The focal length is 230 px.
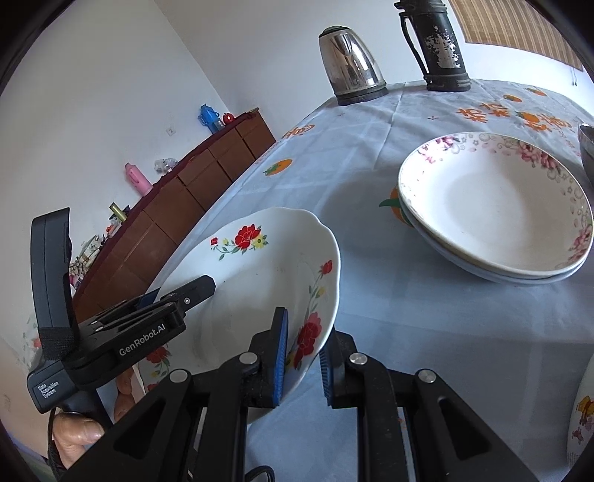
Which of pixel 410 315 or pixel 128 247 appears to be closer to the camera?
pixel 410 315

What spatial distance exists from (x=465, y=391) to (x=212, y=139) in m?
2.373

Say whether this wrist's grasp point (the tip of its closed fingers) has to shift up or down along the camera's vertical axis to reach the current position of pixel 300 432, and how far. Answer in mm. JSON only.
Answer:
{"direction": "down", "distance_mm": 70}

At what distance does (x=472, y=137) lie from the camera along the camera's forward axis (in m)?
0.156

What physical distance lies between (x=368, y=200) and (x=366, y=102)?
1.507 feet

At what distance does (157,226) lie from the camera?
1.545 m

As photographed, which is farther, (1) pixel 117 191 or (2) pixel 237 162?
(2) pixel 237 162

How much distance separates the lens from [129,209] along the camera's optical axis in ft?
5.245

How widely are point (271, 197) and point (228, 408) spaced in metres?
0.289

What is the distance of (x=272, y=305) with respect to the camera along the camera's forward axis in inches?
6.10

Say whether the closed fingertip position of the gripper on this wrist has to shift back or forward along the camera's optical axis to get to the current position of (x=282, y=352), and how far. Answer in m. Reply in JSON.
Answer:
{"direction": "back", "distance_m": 0.042}

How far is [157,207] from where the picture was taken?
4.958 ft

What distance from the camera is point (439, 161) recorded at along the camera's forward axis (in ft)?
0.554

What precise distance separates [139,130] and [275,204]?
228.1cm

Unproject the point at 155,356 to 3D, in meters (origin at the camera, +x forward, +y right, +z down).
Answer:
(0.137, -0.110, 0.078)

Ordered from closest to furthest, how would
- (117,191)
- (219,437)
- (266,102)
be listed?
(219,437), (117,191), (266,102)

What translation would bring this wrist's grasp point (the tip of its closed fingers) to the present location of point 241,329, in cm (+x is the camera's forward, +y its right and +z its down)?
(2.6, -4.3, 1.7)

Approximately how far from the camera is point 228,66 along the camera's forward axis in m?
1.733

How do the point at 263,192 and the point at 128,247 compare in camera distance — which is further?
the point at 128,247

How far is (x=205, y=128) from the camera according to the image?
83.94 inches

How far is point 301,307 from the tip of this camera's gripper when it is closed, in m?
0.007

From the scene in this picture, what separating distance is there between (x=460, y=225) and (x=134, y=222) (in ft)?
6.078

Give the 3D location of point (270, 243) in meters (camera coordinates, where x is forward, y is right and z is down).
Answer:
(0.180, -0.023, -0.009)

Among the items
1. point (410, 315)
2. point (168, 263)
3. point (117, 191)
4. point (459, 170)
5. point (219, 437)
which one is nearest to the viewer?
point (219, 437)

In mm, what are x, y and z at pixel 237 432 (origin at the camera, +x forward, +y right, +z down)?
(44, -16, 46)

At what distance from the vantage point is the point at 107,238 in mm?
1378

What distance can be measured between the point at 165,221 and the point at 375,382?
190.6 centimetres
